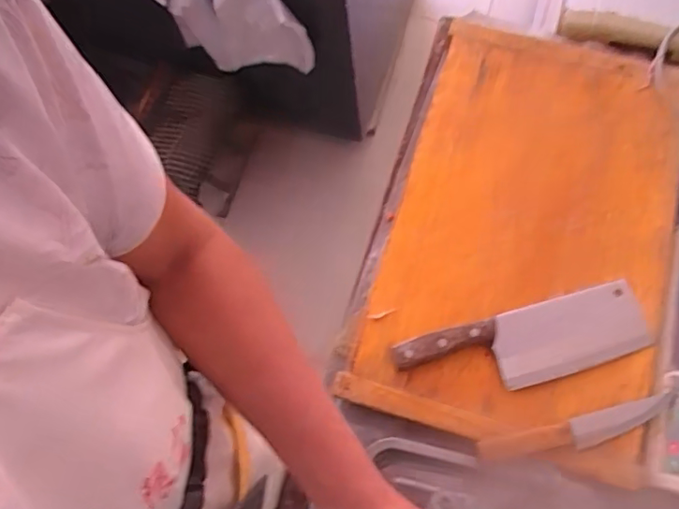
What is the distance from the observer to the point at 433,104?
0.80m

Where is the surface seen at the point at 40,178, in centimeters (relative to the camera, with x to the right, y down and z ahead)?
(-12.9, -3.3, 24.8)

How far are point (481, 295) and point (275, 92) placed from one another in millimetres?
1038

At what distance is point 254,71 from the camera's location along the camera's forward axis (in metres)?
1.49

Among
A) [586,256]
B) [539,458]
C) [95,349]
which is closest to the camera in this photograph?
[95,349]

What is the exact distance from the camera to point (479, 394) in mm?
663

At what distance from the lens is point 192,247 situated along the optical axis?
423 millimetres

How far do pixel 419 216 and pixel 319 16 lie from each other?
2.263 ft

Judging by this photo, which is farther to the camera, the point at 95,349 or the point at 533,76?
the point at 533,76

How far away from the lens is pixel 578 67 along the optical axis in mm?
789

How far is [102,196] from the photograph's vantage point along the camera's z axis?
0.32 m

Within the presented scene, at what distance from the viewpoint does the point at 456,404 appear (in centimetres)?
66.3

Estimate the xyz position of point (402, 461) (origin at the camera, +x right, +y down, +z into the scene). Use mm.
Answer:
(76, 248, 658)

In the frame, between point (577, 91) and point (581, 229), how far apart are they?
0.22 meters

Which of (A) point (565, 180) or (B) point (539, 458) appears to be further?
(A) point (565, 180)

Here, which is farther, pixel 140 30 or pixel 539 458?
pixel 140 30

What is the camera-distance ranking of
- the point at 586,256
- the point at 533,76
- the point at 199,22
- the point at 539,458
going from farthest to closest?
1. the point at 199,22
2. the point at 533,76
3. the point at 586,256
4. the point at 539,458

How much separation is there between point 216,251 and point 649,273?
557 millimetres

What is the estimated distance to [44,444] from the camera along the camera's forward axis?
0.26 m

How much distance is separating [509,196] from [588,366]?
0.24 m

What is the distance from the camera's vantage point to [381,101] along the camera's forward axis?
219.5 cm

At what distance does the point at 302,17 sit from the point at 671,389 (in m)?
1.03

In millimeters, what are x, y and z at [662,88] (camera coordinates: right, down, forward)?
(475, -244, 784)
